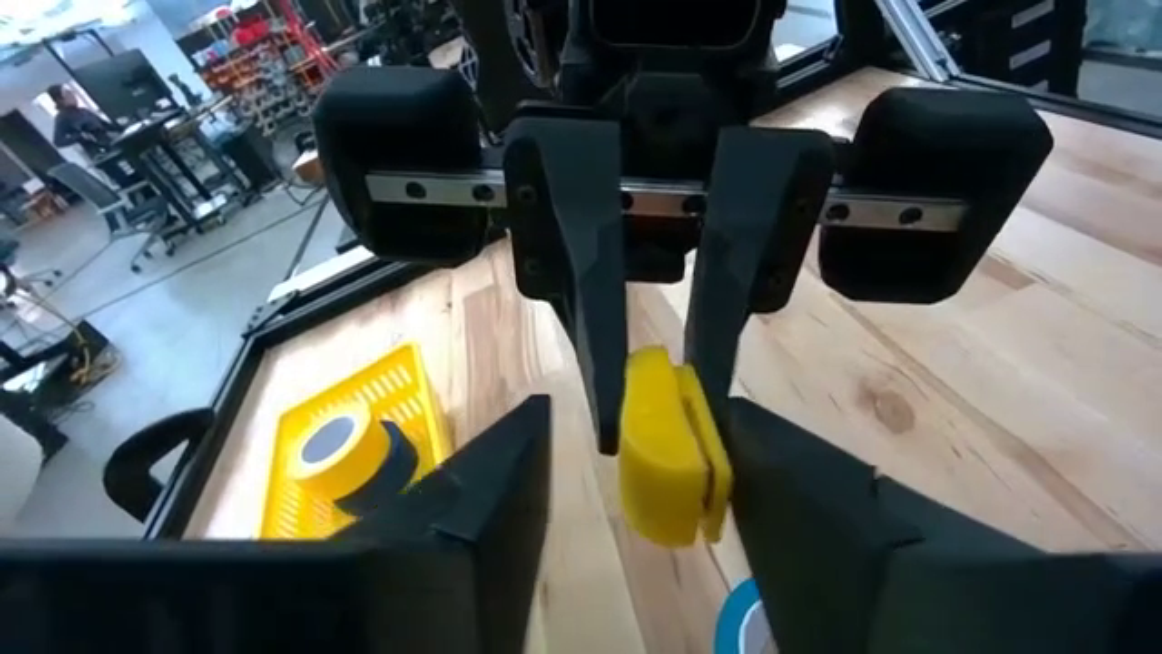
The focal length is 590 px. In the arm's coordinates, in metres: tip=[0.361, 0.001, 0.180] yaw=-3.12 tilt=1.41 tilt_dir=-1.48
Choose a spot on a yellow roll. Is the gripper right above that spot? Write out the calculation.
Yellow roll: at (340, 453)
Spot straight below the gripper: (639, 435)
Gap right in the image ≈ -0.217 m
Gap up in the image ≈ 0.186 m, ignoring height (the point only appears below the landing spot because of the viewpoint)
Image right, in the arm's axes = (cos(yaw), sin(yaw)) = (cos(-3.12), sin(-3.12)) = (-1.000, -0.022)
Image up, in the arm's axes = (-sin(yaw), cos(yaw)) = (0.022, -1.000)
Move = gap right × image right + gap up × image up = -0.217 × (-1.000, -0.022) + 0.186 × (0.022, -1.000) = (0.221, -0.181) m
Goal = tip + move = (0.361, 0.001) + (0.221, -0.181) = (0.582, -0.180) m
Length of the move = √(0.221² + (-0.181)²) = 0.286 m
Lined up (within 0.02 m)? 0.286 ≥ 0.02, so no
